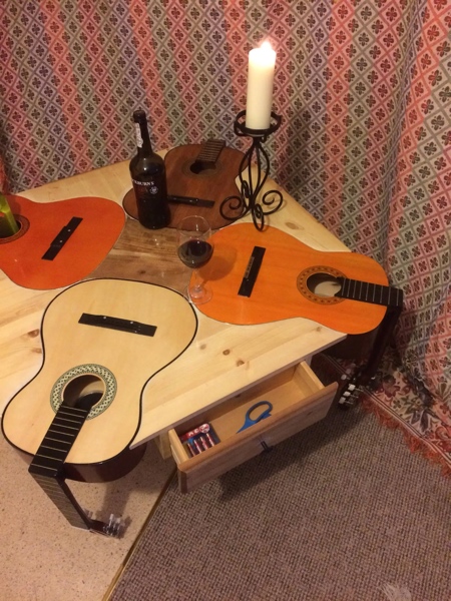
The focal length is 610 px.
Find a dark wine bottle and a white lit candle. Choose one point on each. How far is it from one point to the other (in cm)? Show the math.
Dark wine bottle: at (148, 178), depth ≈ 140.1 cm
White lit candle: at (260, 86), depth ≈ 128.5 cm
Gap across the image ≈ 30.2 cm
Depth gap = 140.1 - 128.5 = 11.6 cm
Distance = √(gap across the image² + depth gap²) = √(30.2² + 11.6²) = 32.4 cm
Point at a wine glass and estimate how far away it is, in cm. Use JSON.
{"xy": [195, 254], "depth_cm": 136.9}
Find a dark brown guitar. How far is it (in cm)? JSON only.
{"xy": [198, 182], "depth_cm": 164.5}
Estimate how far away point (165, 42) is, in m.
1.700
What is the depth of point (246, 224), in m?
1.531
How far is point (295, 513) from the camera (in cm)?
160.2
